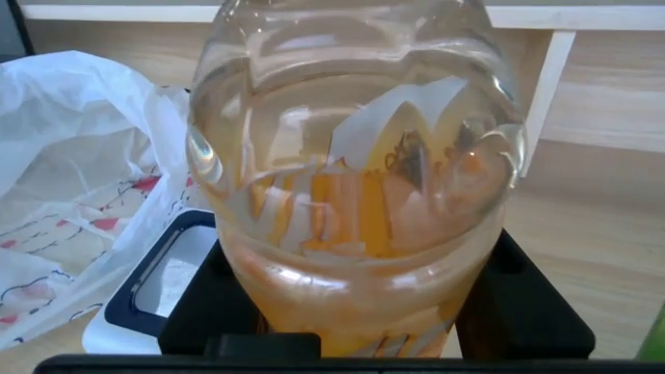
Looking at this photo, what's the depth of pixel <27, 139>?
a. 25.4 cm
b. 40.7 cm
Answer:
b
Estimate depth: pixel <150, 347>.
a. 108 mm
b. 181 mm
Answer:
b
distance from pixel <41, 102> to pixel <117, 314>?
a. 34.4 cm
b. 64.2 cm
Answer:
a
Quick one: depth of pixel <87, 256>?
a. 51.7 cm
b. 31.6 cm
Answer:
b
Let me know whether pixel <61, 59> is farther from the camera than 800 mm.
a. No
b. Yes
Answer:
a
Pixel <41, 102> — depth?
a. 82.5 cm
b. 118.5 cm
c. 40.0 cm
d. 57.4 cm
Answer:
c
